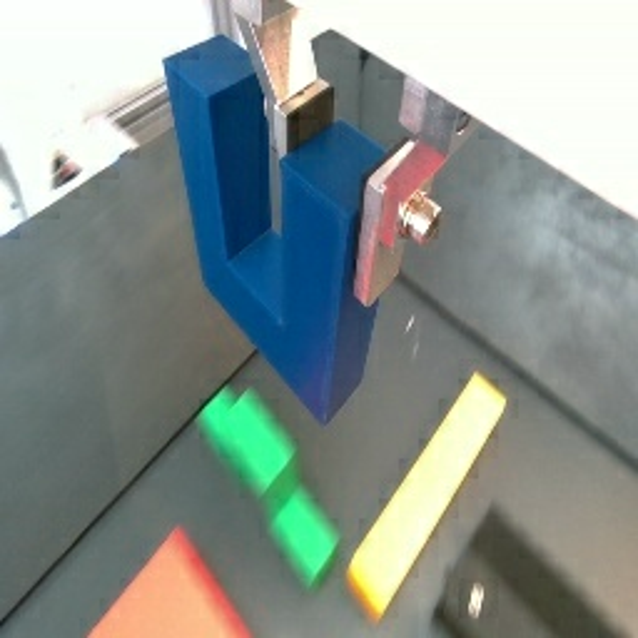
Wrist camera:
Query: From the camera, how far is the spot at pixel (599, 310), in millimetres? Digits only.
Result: 413
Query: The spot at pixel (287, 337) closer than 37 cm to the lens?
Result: Yes.
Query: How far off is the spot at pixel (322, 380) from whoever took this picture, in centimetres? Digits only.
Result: 18
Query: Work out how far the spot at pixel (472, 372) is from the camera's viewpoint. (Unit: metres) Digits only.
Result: 0.46
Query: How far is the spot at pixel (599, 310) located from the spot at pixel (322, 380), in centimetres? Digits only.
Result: 38
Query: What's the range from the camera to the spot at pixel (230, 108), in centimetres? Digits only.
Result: 17
